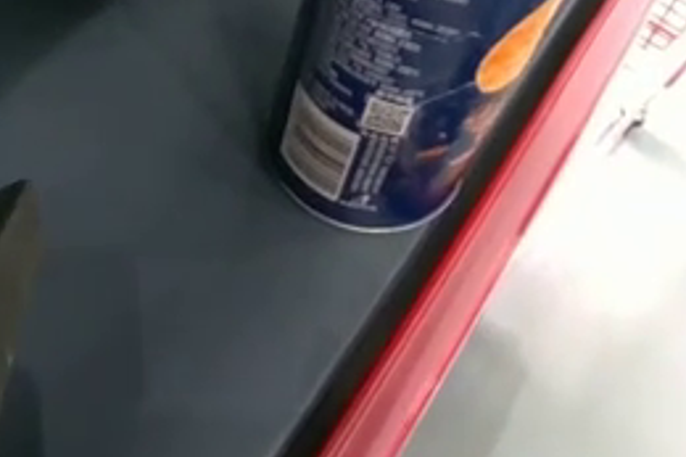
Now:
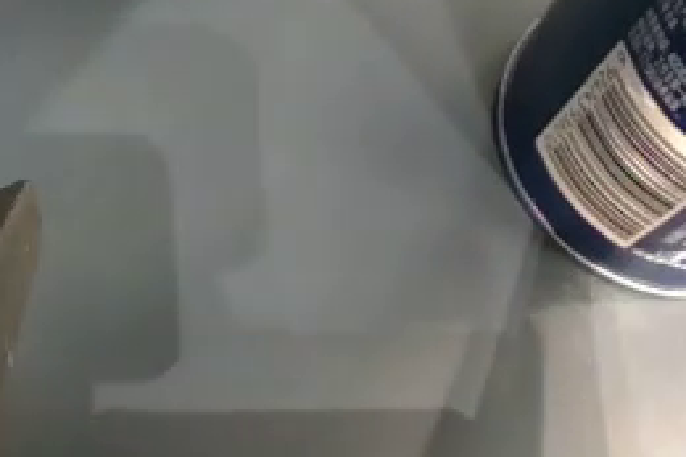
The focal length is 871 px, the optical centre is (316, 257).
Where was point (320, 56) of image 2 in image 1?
[162, 112]
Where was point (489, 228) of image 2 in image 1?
[262, 202]
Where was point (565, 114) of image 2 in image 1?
[288, 128]
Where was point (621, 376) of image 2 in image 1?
[341, 279]
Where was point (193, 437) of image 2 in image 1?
[83, 314]
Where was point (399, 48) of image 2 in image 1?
[211, 107]
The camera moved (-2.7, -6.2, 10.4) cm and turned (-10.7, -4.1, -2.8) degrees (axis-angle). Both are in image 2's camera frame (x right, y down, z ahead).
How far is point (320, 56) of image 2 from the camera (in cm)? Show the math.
Same point in image 1: (162, 112)
Lens distortion: small
With the camera's turn undone = (162, 112) rotated by (10.7, 4.1, 2.8) degrees = (231, -67)
Parallax in y = -67 - 56 = -123 px
Pixels from centre = -67 - 257 = -324 px
Depth = (focal length · move down - pixels from centre · move ahead) / parallax = (871 · (-6.2) - (-324) · 10.4) / (-123) = (-5400.2 - (-3369.6)) / (-123) = -2030.6 / (-123) = 16.5 cm
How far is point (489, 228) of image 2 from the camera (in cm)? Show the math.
Same point in image 1: (262, 202)
Lens distortion: small
With the camera's turn undone = (262, 202) rotated by (10.7, 4.1, 2.8) degrees = (331, 34)
Parallax in y = 34 - 228 = -194 px
Pixels from centre = 34 - 257 = -223 px
Depth = (focal length · move down - pixels from centre · move ahead) / parallax = (871 · (-6.2) - (-223) · 10.4) / (-194) = (-5400.2 - (-2319.2)) / (-194) = -3081 / (-194) = 15.9 cm
